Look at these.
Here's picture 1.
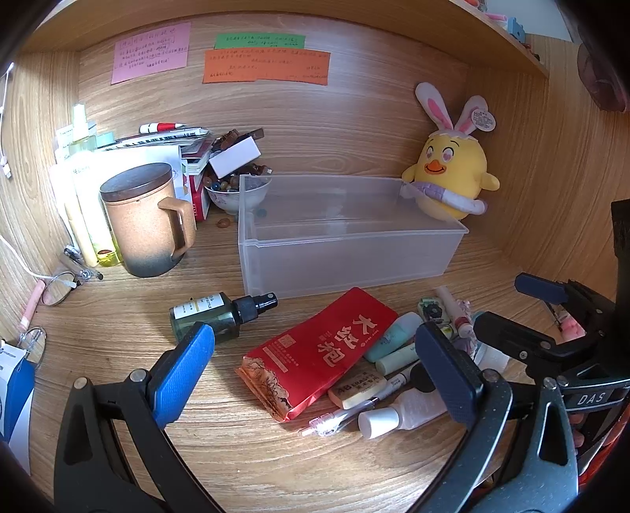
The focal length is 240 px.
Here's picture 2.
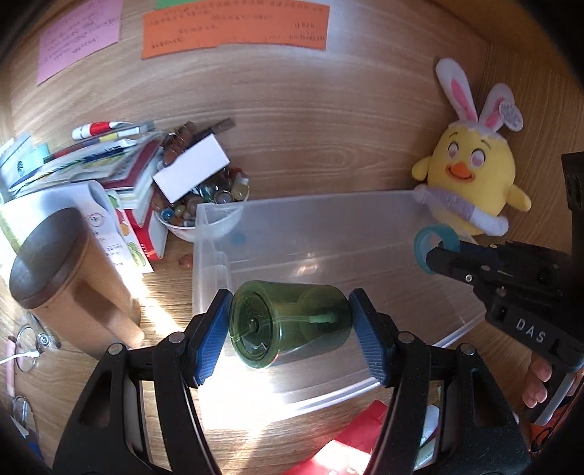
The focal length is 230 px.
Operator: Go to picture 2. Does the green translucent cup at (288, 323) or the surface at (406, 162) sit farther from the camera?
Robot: the surface at (406, 162)
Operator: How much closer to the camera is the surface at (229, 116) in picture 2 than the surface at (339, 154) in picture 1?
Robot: 20 cm
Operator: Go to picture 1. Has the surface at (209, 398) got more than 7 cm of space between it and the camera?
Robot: yes
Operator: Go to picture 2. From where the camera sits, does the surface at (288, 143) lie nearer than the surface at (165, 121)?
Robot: no
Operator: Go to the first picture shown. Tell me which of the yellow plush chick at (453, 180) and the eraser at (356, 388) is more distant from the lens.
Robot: the yellow plush chick
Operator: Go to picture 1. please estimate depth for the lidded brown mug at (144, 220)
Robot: 20 cm
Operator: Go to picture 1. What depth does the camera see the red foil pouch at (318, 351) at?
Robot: 17 cm
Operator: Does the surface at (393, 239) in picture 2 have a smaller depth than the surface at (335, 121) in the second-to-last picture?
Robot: yes
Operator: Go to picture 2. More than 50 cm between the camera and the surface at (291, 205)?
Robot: no
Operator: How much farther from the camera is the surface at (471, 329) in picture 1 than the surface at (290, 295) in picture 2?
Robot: 9 cm
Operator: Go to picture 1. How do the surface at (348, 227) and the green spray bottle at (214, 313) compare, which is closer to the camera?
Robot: the green spray bottle at (214, 313)
